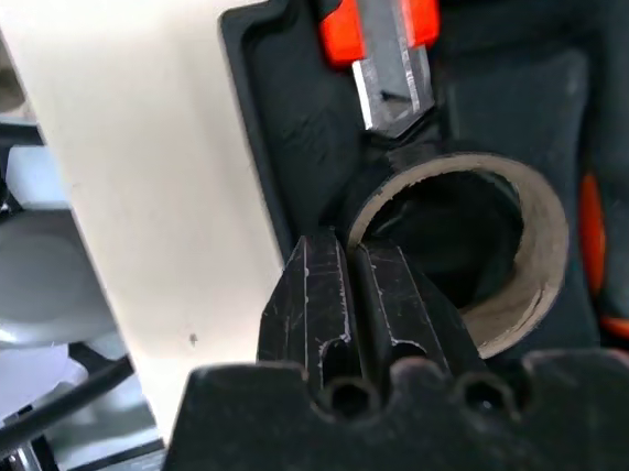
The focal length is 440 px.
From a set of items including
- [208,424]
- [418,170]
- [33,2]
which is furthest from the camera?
[33,2]

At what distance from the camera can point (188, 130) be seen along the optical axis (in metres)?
0.14

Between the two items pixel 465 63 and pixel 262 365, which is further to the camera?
pixel 465 63

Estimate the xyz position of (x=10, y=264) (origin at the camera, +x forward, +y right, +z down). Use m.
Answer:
(0.277, -0.197, 0.019)

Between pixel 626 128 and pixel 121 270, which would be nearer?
pixel 626 128

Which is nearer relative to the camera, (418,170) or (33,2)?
(418,170)

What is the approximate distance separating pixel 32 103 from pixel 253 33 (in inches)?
3.05

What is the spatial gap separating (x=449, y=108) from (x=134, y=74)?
99 mm

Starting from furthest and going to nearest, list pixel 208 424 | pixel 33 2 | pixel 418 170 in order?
1. pixel 33 2
2. pixel 418 170
3. pixel 208 424

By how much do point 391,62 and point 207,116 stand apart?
60 millimetres

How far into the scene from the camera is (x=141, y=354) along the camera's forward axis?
0.14m

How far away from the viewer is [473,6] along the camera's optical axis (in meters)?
0.12

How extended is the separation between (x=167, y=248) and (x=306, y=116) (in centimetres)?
6.3

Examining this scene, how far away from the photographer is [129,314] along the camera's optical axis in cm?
14.4

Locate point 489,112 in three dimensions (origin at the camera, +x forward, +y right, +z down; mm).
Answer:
(119, 48, -34)

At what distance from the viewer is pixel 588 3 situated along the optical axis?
0.11 m

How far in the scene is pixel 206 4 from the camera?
0.13 meters

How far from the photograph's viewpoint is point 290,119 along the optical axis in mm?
123

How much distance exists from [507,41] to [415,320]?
90 millimetres

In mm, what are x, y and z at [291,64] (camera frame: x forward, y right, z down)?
(117, -6, -46)

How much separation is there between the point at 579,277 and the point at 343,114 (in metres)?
0.08

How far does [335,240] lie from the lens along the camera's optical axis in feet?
0.36

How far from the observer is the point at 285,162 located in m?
0.13
